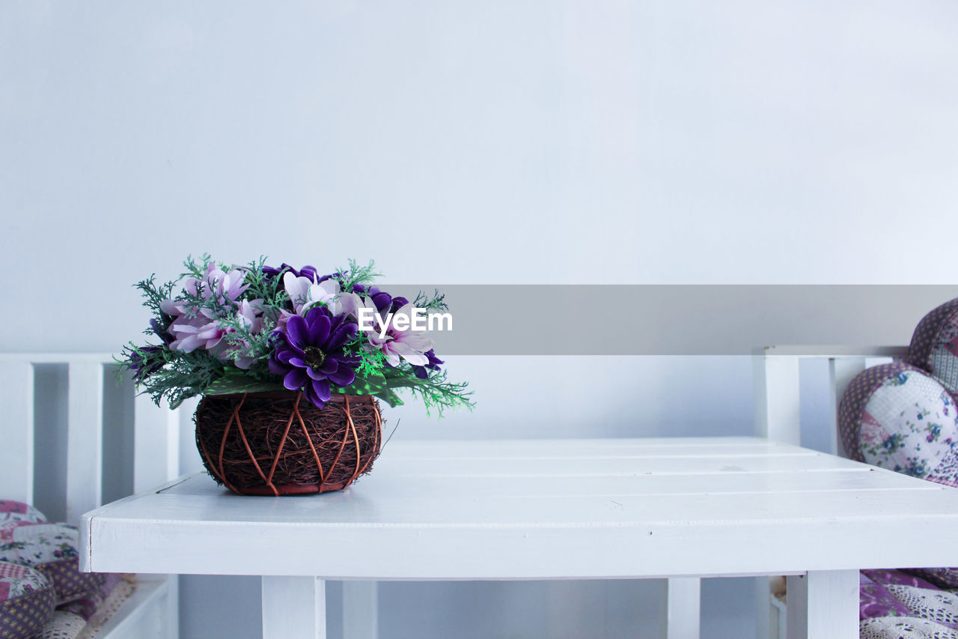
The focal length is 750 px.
1. Where along the depth axis is the purple flower at pixel (x=315, y=354), counting from the camera? [mm] Leave out the unit.
637
2. Please compute the straight-line distance between pixel (x=254, y=481) and the purple flower at pixel (x=315, y=354). [mm] Leave out the unit.
145
3. Please tell me the depth of the flower arrangement as seen from the camera. [mm] Leave out the unit.
637
4. How far from the camera would you say pixel (x=168, y=373) is? [mm] Leave out the unit.
672
5. Let me know the depth of pixel (x=742, y=526). [mm] Leave out the unit.
605
6. What distance separates pixel (x=230, y=297) from the camera? [mm] Leave out the unit.
655
7. From where this photo was taken, how far away is pixel (x=254, y=481)? [mm] Leave out the unit.
686
8. The flower arrangement at pixel (x=284, y=335) from pixel (x=168, y=373), distance? [mm] Leave out the unit.
123
